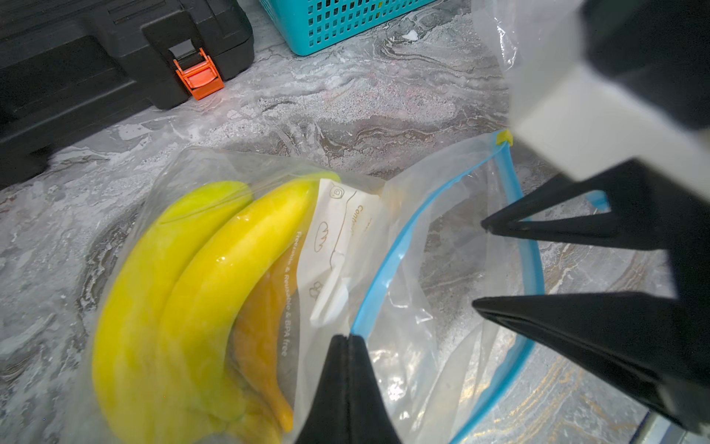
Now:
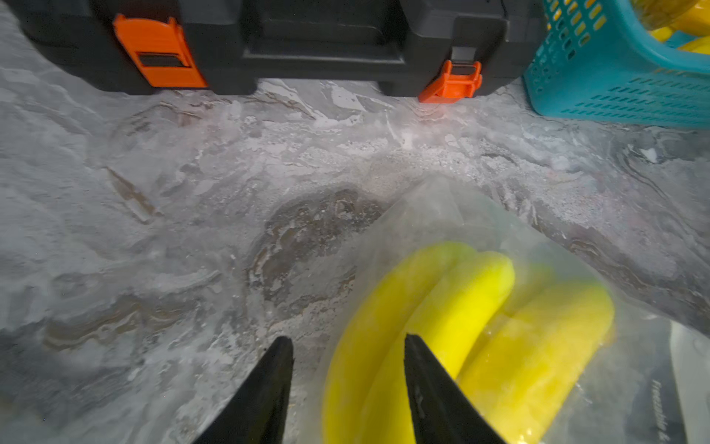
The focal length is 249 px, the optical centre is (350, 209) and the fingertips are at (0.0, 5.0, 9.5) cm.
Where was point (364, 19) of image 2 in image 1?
[98, 66]
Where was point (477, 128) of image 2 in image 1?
[253, 94]
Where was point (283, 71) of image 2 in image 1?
[41, 139]
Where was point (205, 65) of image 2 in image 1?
out of view
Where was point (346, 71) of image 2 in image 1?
[95, 112]
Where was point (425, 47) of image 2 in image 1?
[134, 61]
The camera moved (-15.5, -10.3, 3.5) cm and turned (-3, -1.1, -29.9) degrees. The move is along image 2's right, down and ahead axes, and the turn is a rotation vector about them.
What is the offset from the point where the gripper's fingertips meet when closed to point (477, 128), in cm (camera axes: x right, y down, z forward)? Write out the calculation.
Same point in image 1: (253, 94)
Lens distortion: small
Without the rotation = (253, 94) rotated by (3, 1.1, 29.9) degrees = (331, 46)
Disparity in x = 331 - 477 = -146 px
Pixels from centre = 331 - 350 = -19 px
Depth = (focal length × move right - pixels from centre × move ahead) / disparity = (249 × (-15.5) - (-19) × 3.5) / (-146) = (-3859.5 - (-66.5)) / (-146) = -3793 / (-146) = 26.0 cm
Right of the camera ≈ 13.4 cm
Down from the camera ≈ -8.0 cm
From the fingertips = (right, down, depth) - fingertips = (13.4, -8.0, 26.0) - (0.0, 5.0, 9.5) = (13.4, -13.0, 16.5) cm
Would the fingertips close on that exact spot? no
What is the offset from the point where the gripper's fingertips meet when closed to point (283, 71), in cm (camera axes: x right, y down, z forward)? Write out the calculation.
Same point in image 1: (41, 139)
Lens distortion: small
Without the rotation = (41, 139) rotated by (3, 1.1, 29.9) degrees = (122, -19)
Disparity in x = 122 - 283 = -161 px
Pixels from centre = 122 - 350 = -228 px
Depth = (focal length × move right - pixels from centre × move ahead) / disparity = (249 × (-15.5) - (-228) × 3.5) / (-161) = (-3859.5 - (-798)) / (-161) = -3061.5 / (-161) = 19.0 cm
Right of the camera ≈ -5.1 cm
Down from the camera ≈ -9.8 cm
From the fingertips = (right, down, depth) - fingertips = (-5.1, -9.8, 19.0) - (0.0, 5.0, 9.5) = (-5.1, -14.8, 9.5) cm
Would the fingertips close on that exact spot? no
